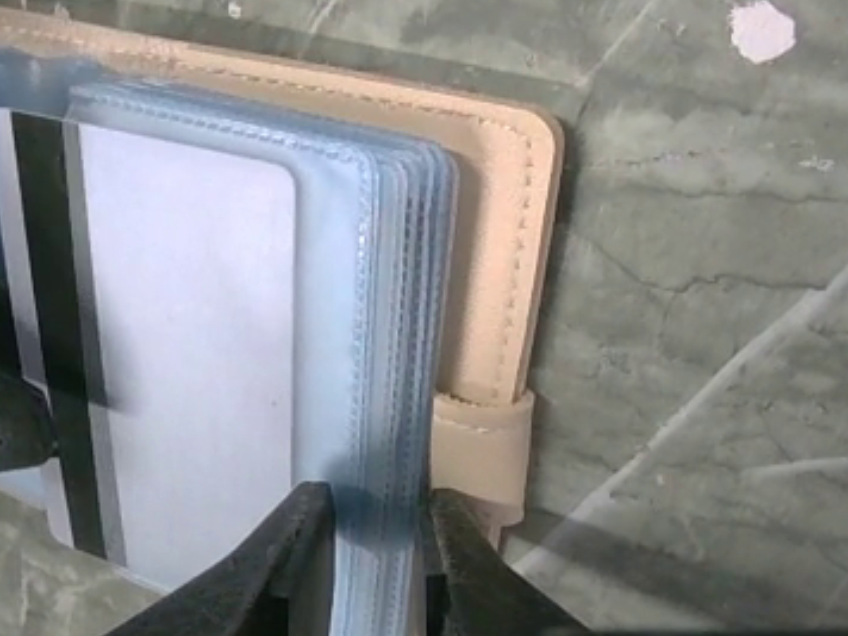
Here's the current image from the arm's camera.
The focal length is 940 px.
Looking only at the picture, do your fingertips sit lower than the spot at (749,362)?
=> yes
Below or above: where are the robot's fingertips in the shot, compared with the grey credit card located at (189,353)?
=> below
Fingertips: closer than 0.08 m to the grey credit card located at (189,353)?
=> yes
